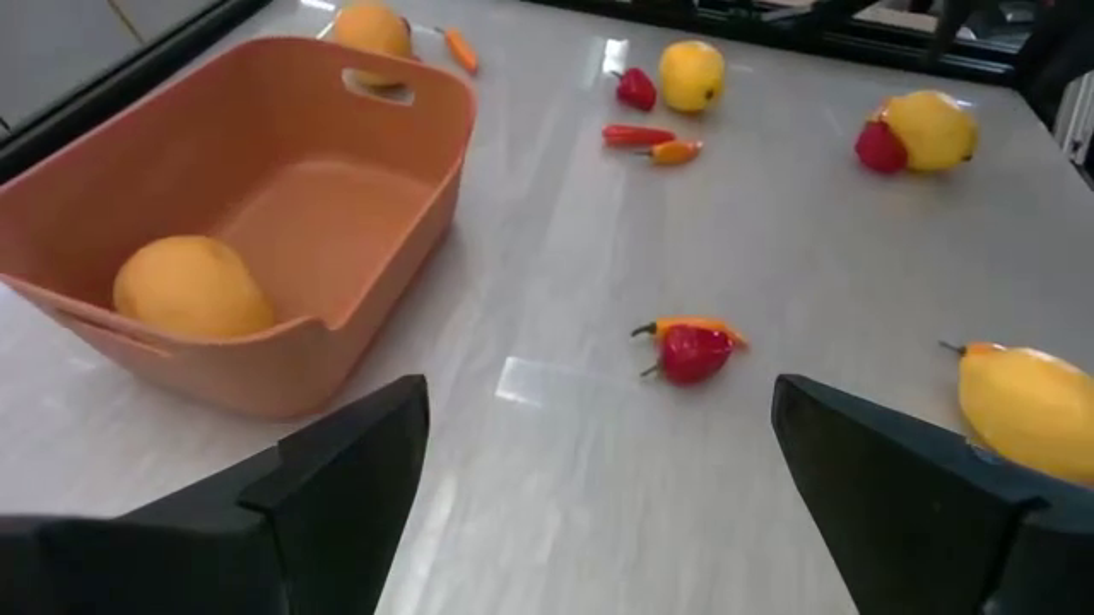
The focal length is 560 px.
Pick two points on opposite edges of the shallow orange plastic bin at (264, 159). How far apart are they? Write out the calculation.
Actual size ≈ 15.3 cm
Edges: (126, 111), (398, 295)
Size in the image = √((398 - 126)² + (295 - 111)²) = 328 px
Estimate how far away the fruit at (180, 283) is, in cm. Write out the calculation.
Actual size ≈ 6.0 cm
Edges: (116, 278), (260, 291)
Size in the image = √((260 - 116)² + (291 - 278)²) = 145 px
Depth = focal length · actual size / size in the image = 560 · 6.0 / 145 = 23.2 cm
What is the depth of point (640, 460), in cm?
25.6
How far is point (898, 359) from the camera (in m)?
0.307
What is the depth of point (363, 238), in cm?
32.6
